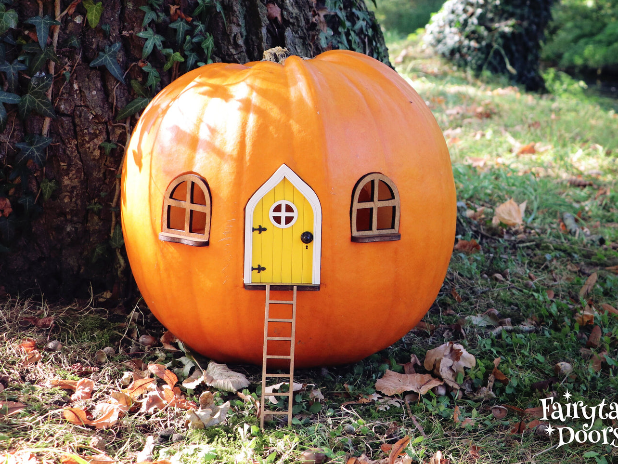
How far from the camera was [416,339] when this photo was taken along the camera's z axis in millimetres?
2622

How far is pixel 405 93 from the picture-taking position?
224 cm

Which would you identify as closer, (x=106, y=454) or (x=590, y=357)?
(x=106, y=454)

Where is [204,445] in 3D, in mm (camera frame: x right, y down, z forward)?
(-344, 701, 1856)

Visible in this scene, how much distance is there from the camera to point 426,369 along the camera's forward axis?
2.35 m

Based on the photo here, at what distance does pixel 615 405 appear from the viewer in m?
2.16

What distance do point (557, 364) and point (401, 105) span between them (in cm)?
127

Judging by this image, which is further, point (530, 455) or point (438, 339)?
point (438, 339)

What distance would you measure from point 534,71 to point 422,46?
1.88 metres

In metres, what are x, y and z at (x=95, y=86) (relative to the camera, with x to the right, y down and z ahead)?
(-0.94, -0.64, 2.47)

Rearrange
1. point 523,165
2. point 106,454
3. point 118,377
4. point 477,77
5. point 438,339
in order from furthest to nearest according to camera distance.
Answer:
point 477,77 → point 523,165 → point 438,339 → point 118,377 → point 106,454

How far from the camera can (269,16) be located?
265 cm

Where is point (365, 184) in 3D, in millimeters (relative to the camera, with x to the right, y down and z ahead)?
(195, -164, 1964)

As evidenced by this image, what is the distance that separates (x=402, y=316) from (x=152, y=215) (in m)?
1.02

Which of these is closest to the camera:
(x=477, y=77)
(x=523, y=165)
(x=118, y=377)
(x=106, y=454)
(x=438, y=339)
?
(x=106, y=454)

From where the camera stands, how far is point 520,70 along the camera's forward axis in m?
9.16

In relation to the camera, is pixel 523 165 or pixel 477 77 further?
pixel 477 77

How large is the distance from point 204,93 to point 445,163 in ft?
3.17

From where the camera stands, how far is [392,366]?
7.73ft

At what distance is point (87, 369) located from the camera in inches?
88.7

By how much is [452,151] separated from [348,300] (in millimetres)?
3376

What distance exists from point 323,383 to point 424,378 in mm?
400

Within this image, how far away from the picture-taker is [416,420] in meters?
2.05
